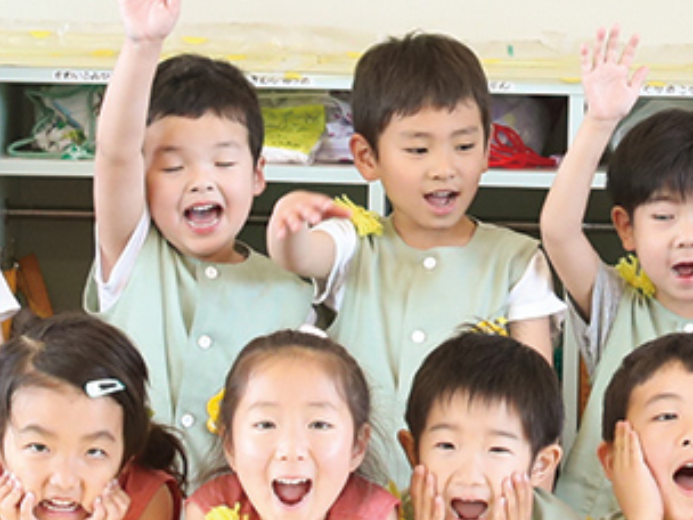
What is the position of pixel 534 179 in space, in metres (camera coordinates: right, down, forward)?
(0.32, -0.14, 3.99)

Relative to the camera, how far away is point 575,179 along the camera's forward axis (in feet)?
10.9

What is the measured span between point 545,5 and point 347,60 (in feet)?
1.42

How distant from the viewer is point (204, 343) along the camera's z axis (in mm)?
3284

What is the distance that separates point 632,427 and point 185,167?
825 millimetres

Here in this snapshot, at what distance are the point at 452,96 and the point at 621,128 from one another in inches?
31.5

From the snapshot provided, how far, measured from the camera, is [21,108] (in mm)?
4264

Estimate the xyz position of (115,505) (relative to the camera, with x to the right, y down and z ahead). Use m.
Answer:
(-0.26, 0.29, 2.82)

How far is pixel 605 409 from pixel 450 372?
0.97ft

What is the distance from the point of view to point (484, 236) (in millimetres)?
3335

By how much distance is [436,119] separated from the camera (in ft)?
10.8

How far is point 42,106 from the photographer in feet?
13.9

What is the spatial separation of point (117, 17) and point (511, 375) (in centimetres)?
195

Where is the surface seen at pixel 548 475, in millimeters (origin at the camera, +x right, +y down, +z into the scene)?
(241, 256, 2816)

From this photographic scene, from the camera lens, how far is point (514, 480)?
8.93 ft

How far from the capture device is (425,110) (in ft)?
10.8

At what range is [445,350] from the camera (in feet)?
9.31
